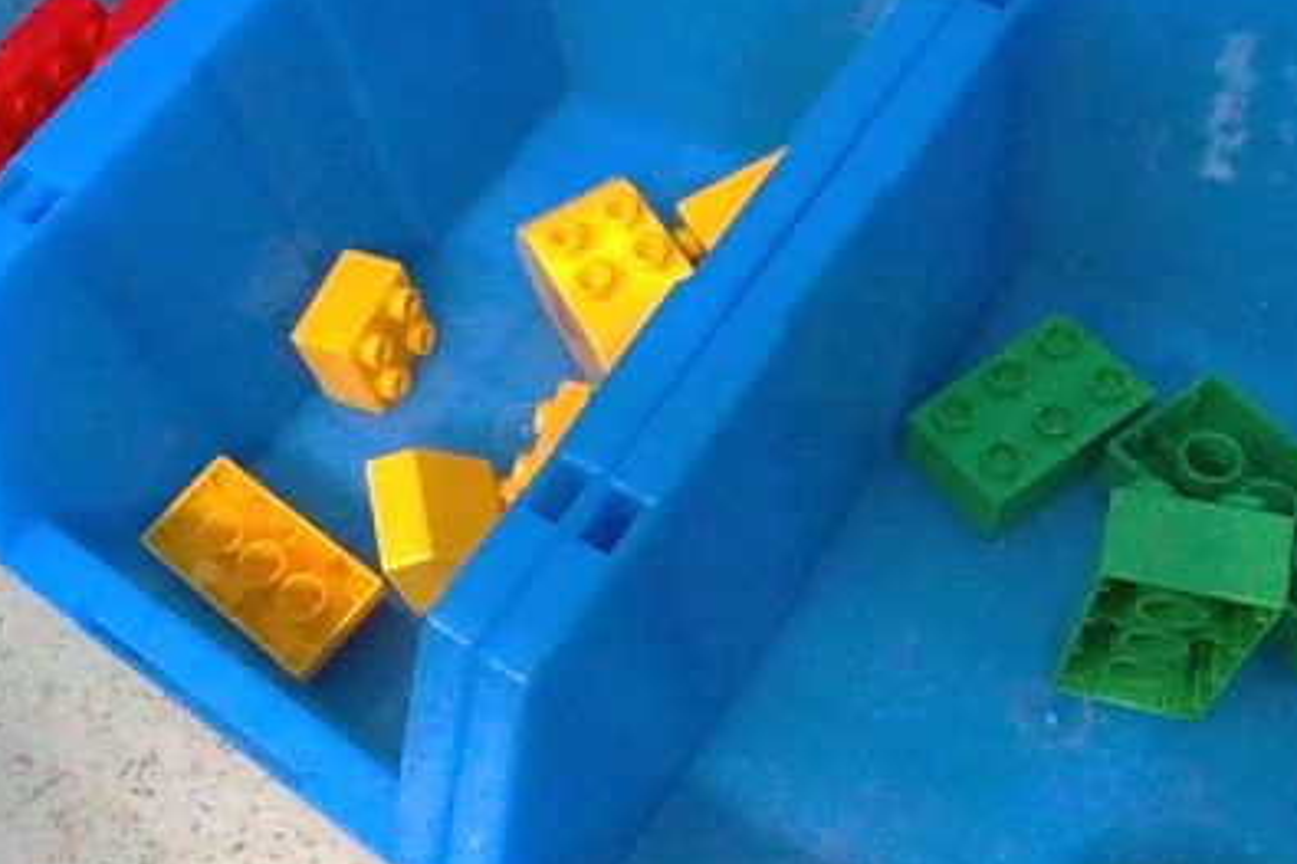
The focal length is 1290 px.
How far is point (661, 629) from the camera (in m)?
0.242
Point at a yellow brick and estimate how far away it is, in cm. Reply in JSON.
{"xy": [605, 257], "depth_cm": 32.9}
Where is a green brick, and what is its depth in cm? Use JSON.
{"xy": [1209, 445], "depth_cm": 28.8}
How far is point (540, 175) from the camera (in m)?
0.394
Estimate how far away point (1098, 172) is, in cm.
29.9
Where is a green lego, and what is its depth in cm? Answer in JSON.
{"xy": [1019, 422], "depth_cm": 30.3}
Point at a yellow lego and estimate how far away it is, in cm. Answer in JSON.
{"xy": [261, 563], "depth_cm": 33.0}
